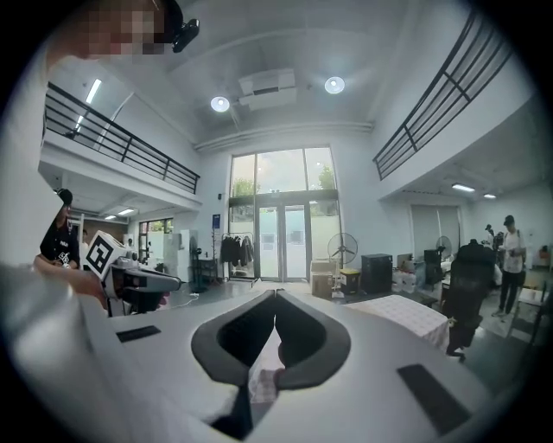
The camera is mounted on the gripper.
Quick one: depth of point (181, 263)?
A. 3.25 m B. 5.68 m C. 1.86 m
A
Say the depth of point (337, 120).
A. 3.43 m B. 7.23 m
A
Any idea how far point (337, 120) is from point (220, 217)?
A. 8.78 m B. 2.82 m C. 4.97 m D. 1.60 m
C
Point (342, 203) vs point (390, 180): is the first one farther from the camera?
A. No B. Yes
B
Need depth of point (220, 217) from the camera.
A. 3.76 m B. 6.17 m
A
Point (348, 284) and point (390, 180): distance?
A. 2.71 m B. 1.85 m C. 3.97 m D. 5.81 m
A
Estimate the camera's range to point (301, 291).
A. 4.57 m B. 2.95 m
B
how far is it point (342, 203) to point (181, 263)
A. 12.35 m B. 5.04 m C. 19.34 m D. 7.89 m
B
